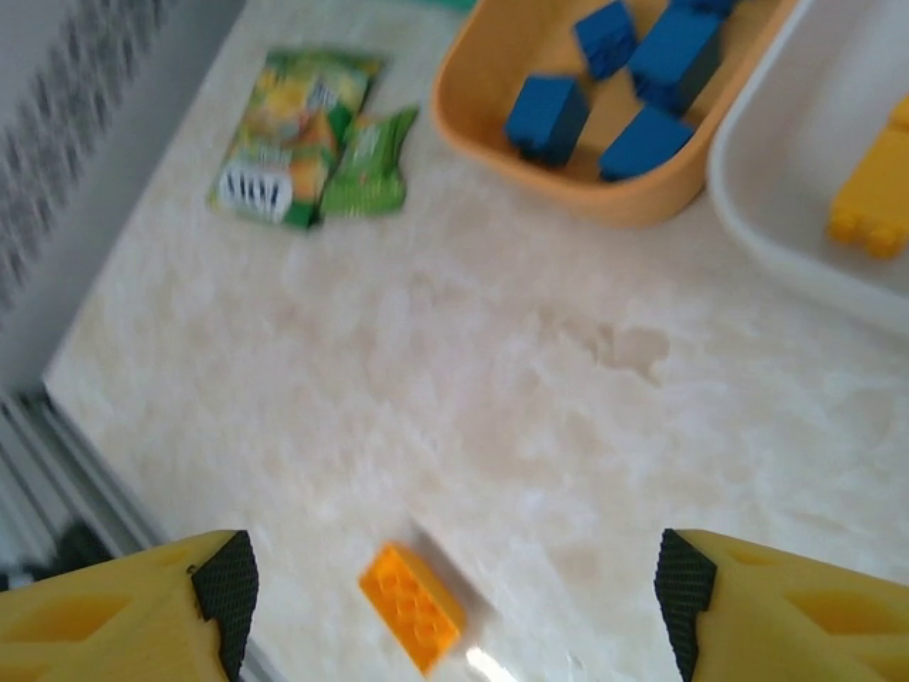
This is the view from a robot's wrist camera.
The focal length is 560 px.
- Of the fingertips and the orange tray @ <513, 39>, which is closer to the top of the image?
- The orange tray @ <513, 39>
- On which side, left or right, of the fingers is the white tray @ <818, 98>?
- Right
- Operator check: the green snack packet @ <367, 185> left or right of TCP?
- Left
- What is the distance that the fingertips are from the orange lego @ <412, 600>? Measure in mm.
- 231 mm
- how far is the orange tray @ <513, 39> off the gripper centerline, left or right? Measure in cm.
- 3.7 cm to the right
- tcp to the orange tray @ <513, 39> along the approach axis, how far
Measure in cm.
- 32.3 cm
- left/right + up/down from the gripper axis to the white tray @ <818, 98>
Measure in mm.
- 181 mm to the right, then 64 mm up
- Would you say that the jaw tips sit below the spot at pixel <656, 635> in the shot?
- No
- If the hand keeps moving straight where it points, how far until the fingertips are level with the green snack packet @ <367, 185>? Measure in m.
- 0.345 m
